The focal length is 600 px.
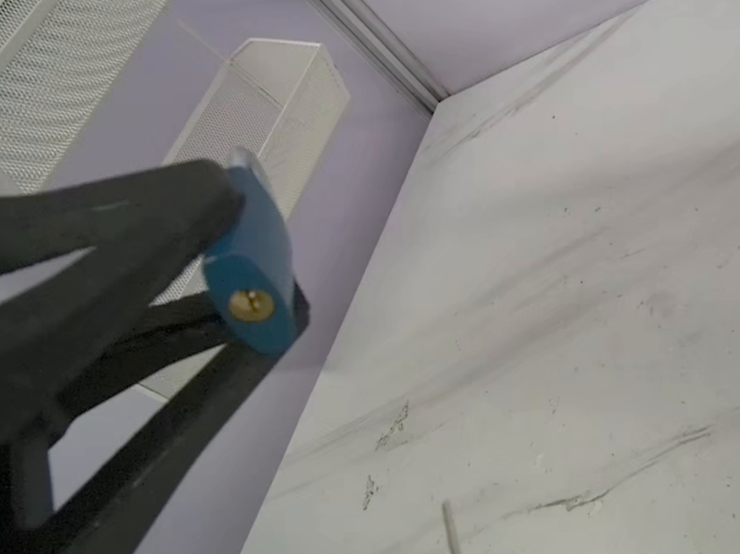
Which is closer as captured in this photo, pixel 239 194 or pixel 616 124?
pixel 239 194

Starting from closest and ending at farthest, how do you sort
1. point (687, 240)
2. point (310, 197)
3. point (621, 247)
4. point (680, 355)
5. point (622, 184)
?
1. point (680, 355)
2. point (687, 240)
3. point (621, 247)
4. point (622, 184)
5. point (310, 197)

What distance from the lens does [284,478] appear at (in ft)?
2.05

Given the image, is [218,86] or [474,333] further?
[218,86]

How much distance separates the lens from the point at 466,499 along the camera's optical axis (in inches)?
15.98

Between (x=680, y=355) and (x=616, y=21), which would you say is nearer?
(x=680, y=355)

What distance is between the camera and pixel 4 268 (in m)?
0.12

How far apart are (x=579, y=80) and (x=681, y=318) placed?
0.978 feet

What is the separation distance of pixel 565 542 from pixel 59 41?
481 millimetres

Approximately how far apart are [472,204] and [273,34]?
312 mm

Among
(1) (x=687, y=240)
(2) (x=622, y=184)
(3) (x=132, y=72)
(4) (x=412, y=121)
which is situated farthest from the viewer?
(4) (x=412, y=121)

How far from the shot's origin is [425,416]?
491mm

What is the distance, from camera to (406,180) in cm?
76.2

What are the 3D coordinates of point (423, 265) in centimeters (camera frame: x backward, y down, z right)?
(-62.0, -1.0, 6.0)

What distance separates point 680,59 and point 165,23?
1.627 ft

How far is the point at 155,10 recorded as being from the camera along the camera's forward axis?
549 millimetres

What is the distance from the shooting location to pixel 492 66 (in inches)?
29.68

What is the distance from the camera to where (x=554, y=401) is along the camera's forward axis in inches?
15.21

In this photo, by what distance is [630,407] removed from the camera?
335 mm

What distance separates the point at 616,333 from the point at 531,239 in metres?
0.14

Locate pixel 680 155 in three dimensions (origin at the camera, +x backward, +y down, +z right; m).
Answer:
(-0.405, -0.082, 0.225)

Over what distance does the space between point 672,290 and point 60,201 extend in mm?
339

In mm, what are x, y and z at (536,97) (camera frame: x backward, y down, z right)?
(-608, -173, 175)
